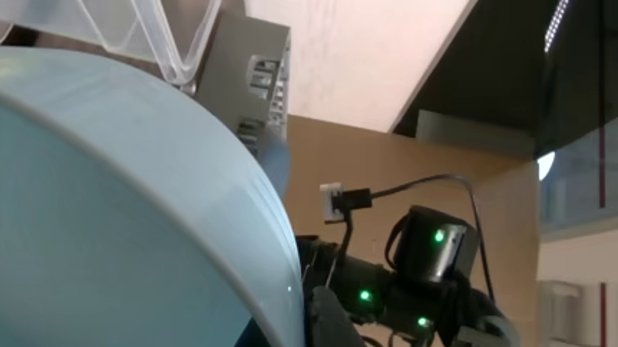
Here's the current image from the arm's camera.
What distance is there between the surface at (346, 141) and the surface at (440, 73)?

~327 millimetres

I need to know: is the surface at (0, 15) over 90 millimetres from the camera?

Yes

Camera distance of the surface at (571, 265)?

~2148 millimetres

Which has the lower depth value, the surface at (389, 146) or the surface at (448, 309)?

The surface at (448, 309)

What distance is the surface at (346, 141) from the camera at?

~1163 millimetres

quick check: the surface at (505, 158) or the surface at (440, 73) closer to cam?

The surface at (440, 73)

